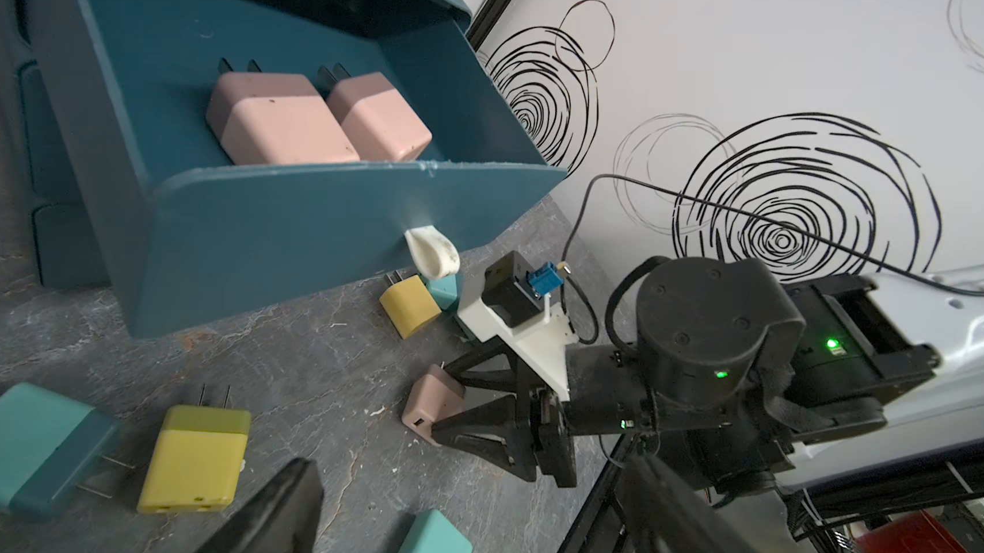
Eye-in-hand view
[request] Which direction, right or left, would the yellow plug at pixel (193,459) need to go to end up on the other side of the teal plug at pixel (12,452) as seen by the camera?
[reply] Left
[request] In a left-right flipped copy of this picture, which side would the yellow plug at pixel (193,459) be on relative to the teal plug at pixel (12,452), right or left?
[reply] Left
